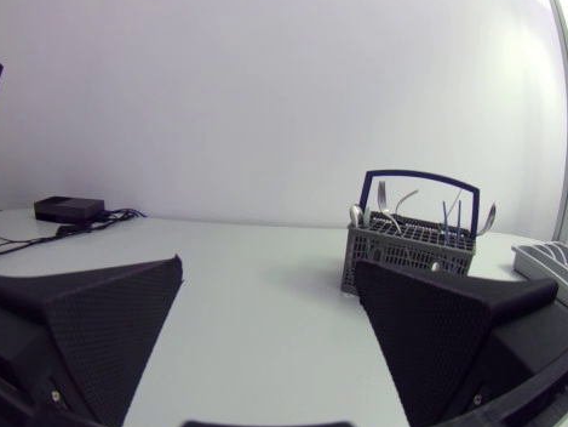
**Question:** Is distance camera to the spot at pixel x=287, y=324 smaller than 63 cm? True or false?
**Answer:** true

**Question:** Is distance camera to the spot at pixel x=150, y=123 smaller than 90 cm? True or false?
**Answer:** true

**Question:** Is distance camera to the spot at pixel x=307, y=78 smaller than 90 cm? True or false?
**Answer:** true

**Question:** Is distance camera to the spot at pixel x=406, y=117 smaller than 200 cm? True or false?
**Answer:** true

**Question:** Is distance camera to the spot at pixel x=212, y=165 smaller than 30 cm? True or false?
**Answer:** false

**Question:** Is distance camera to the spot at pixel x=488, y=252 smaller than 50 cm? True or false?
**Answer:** false

